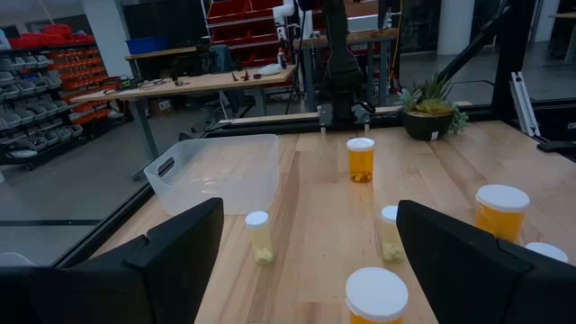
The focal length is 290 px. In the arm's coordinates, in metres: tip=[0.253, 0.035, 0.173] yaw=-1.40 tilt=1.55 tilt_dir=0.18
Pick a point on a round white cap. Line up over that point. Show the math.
Round white cap: at (505, 198)
Going straight down, the gripper lands: below the picture
Gap right in the picture ≈ 0.200 m
Gap up in the picture ≈ 0.171 m
Picture right, in the arm's axes = (cos(yaw), sin(yaw)) = (cos(-1.40), sin(-1.40)) = (0.170, -0.985)
Picture up, in the arm's axes = (-sin(yaw), cos(yaw)) = (0.985, 0.170)
Move = gap right × picture right + gap up × picture up = 0.200 × (0.170, -0.985) + 0.171 × (0.985, 0.170) = (0.202, -0.168) m
Goal = tip + move = (0.253, 0.035) + (0.202, -0.168) = (0.455, -0.133) m
Length of the move = √(0.202² + (-0.168)²) = 0.263 m
Already lined up (within 0.02 m)? 0.263 ≥ 0.02, so no
